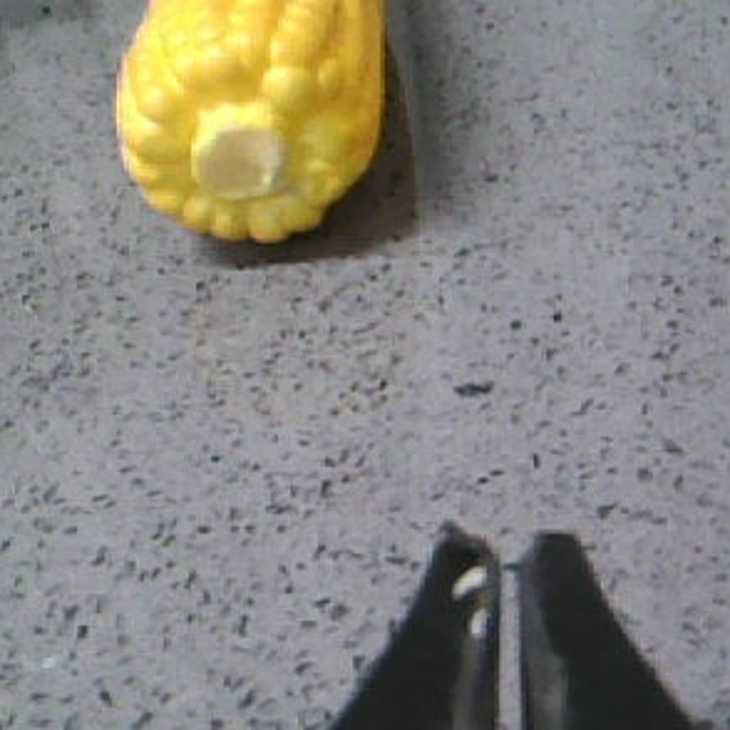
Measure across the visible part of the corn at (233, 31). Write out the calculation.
Physical size ~ 4.5 cm
Edges: (139, 28), (380, 36)
Size in the image = sqrt((380 - 139)**2 + (36 - 28)**2) = 241 px
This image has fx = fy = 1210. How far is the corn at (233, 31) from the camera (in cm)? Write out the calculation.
Depth = focal length * physical size / size in the image = 1210 * 4.5 / 241 = 22.6 cm
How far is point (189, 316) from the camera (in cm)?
22.6
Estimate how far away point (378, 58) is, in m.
0.243
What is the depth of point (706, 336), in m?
0.208
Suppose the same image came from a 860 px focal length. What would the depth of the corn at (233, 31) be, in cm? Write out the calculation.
Depth = focal length * physical size / size in the image = 860 * 4.5 / 241 = 16.1 cm
